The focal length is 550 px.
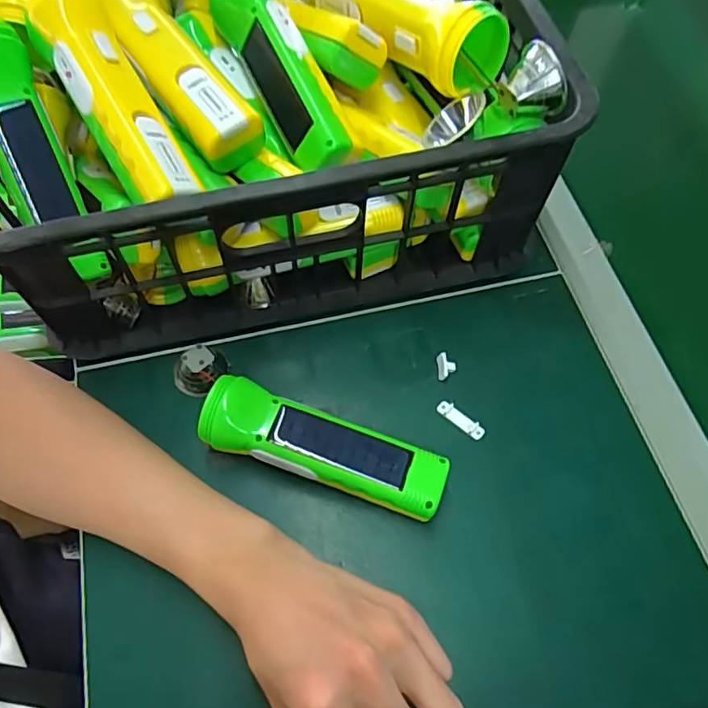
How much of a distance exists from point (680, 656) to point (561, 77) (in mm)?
347

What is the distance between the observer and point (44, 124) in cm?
36.9

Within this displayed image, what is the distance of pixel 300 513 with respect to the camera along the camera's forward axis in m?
0.37

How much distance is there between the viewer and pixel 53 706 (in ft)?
1.12

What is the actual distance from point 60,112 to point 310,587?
0.39 metres

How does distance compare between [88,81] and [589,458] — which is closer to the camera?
[88,81]

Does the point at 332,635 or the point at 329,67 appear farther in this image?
the point at 329,67

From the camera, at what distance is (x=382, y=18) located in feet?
1.38

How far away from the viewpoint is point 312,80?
0.38 meters

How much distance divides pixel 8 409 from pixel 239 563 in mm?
166

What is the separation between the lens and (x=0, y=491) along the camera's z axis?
0.33m

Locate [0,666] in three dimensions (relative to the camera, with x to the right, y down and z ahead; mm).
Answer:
(-241, 214, 339)

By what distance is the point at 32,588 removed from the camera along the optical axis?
0.39 metres

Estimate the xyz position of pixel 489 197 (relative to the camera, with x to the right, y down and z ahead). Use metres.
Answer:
(0.093, -0.106, 0.410)

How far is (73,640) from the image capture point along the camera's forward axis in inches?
14.77

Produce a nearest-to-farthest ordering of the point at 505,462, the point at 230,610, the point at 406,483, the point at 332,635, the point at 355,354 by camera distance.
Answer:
the point at 332,635, the point at 230,610, the point at 406,483, the point at 505,462, the point at 355,354

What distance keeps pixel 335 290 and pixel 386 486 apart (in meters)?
0.17

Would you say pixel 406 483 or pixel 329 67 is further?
pixel 329 67

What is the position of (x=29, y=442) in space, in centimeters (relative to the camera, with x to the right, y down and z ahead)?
(-19.5, 5.5, 31.3)

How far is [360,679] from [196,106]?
13.54 inches

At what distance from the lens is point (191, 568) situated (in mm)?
304

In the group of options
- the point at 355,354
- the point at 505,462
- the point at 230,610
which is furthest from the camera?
the point at 355,354

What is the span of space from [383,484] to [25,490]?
223 mm
